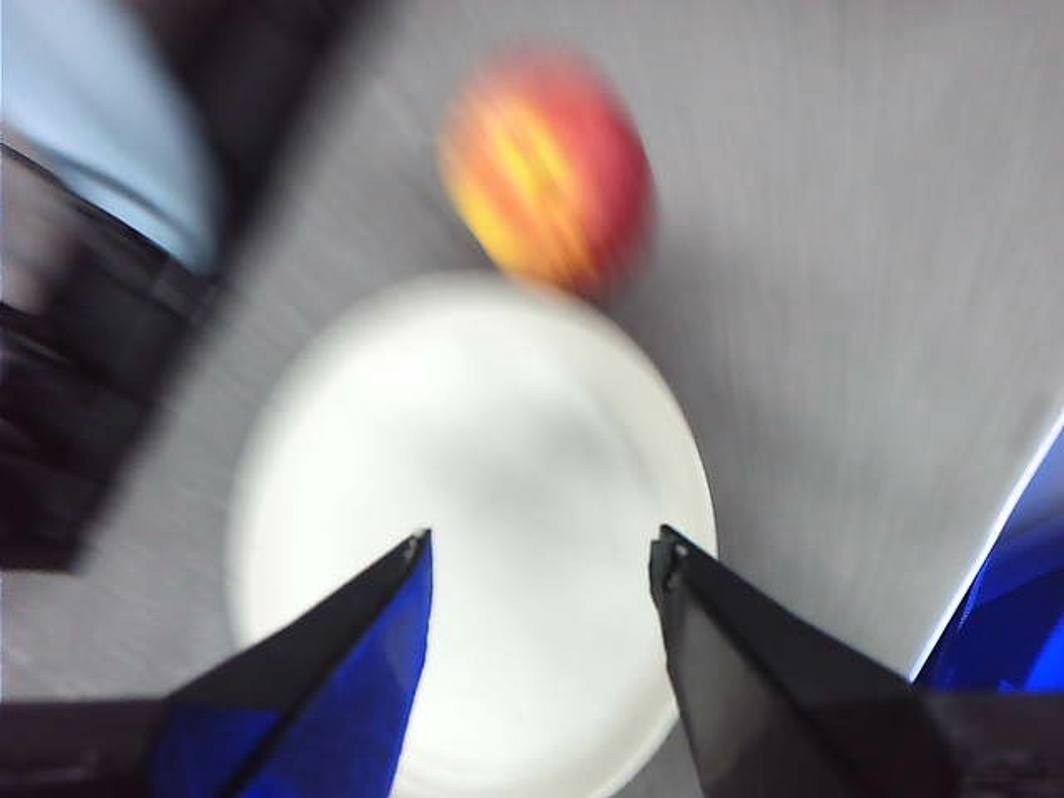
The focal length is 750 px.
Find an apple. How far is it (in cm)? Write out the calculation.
Pixel: (547, 167)
Edge pixels: (473, 232), (630, 119)
Apparent size = √((630 - 473)² + (232 - 119)²) = 193 px
True size ≈ 6.8 cm
Distance from the camera = focal length × true size / apparent size = 750 × 6.8 / 193 = 26.4 cm
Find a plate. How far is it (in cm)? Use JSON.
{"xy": [474, 501], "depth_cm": 31.5}
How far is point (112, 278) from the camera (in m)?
0.413
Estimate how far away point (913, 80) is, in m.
0.282
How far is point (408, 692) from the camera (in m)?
0.115
